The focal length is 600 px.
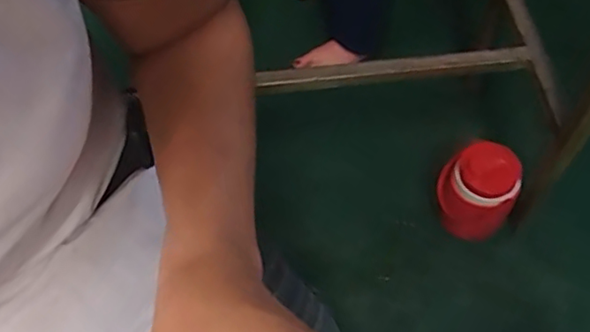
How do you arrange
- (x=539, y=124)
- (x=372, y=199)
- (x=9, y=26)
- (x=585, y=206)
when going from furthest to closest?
(x=585, y=206) → (x=372, y=199) → (x=539, y=124) → (x=9, y=26)

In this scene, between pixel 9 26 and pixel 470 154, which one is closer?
pixel 9 26

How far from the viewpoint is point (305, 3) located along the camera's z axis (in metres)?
1.583

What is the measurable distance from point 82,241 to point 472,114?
3.515 feet

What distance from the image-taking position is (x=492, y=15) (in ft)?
4.040

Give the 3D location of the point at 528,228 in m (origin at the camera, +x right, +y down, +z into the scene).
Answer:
(0.502, 0.134, 1.297)

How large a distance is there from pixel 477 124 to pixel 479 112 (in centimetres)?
2.7

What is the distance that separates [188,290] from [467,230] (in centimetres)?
98.2

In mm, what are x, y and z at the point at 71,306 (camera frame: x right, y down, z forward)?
(-127, 80, 343)

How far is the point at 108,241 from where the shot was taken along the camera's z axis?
366 mm

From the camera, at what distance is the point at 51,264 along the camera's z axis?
0.344 meters

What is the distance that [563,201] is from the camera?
5.352 feet

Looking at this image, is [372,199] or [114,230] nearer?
[114,230]

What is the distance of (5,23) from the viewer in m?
0.210

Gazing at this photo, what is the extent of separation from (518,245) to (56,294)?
3.783ft

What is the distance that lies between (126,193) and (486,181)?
822 mm

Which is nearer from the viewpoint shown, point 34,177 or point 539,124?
point 34,177

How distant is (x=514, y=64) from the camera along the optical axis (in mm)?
1037

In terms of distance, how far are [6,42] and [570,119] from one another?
0.925 m

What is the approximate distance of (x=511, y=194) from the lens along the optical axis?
107.6 centimetres

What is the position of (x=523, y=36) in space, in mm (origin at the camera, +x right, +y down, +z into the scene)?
(410, -232, 1085)

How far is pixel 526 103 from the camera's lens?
1.211 meters

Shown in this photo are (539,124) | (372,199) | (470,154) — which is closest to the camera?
(470,154)
